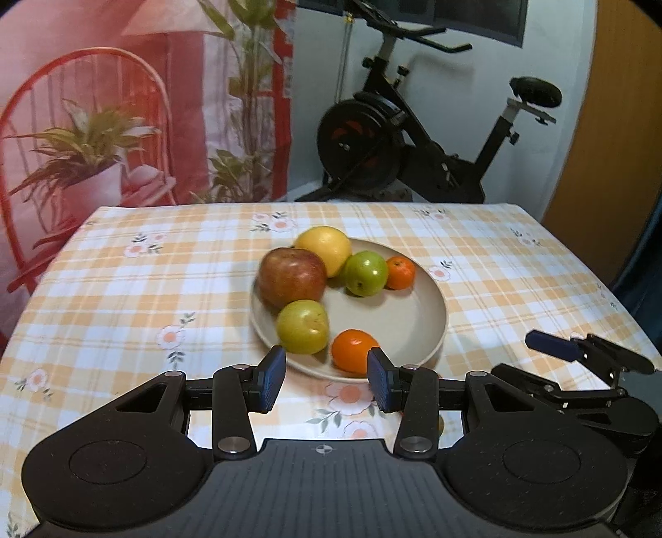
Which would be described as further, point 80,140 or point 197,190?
point 197,190

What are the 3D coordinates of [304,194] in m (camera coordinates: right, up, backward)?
(-0.101, 0.446, -1.575)

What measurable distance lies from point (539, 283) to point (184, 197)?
2.581 feet

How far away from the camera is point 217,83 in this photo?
634 mm

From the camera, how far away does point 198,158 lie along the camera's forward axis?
0.70 metres

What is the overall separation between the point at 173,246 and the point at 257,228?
123 millimetres

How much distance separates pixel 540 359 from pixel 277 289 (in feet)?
0.97

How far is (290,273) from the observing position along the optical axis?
272 mm

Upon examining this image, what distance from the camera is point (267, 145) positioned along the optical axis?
0.92m

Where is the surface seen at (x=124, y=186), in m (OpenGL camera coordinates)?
(-0.416, 0.195, -0.527)

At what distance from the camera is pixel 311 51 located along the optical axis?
1.24 m

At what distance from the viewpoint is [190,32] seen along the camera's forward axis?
1.549 feet

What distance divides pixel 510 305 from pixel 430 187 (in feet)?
3.46

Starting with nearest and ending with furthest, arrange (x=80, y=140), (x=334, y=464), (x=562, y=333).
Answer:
1. (x=334, y=464)
2. (x=562, y=333)
3. (x=80, y=140)

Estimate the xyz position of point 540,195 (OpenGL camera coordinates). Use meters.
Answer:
(1.018, 0.400, -1.152)

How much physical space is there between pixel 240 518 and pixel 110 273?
400 mm

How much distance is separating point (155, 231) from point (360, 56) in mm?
1546

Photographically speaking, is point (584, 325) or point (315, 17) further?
point (315, 17)

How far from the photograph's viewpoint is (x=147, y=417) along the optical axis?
6.3 cm

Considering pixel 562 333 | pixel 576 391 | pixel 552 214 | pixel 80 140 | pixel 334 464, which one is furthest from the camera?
pixel 552 214

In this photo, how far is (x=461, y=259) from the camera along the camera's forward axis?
1.340 feet

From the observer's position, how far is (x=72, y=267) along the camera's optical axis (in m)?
0.34
